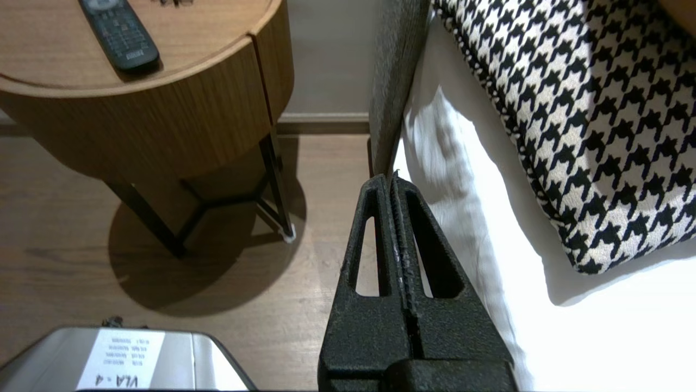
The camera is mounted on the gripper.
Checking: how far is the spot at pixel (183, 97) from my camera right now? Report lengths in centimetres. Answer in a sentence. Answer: The spot at pixel (183, 97) lies at roughly 43.1 centimeters from the camera.
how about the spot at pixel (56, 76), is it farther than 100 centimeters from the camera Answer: No
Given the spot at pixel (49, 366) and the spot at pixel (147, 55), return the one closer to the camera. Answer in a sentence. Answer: Depth-wise, of the spot at pixel (49, 366) and the spot at pixel (147, 55), the nearer is the spot at pixel (147, 55).
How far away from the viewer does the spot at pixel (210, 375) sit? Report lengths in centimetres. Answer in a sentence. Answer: The scene depth at the spot at pixel (210, 375) is 55.8 centimeters.
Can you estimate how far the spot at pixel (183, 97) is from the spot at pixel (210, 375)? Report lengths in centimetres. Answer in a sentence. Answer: The vector from the spot at pixel (210, 375) to the spot at pixel (183, 97) has a length of 42.9 centimeters.
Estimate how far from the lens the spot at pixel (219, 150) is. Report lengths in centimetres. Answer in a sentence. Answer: The camera is separated from the spot at pixel (219, 150) by 53.2 centimeters.
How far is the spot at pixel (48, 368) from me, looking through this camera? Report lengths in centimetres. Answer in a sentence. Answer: From where the picture was taken, the spot at pixel (48, 368) is about 57.1 centimeters away.
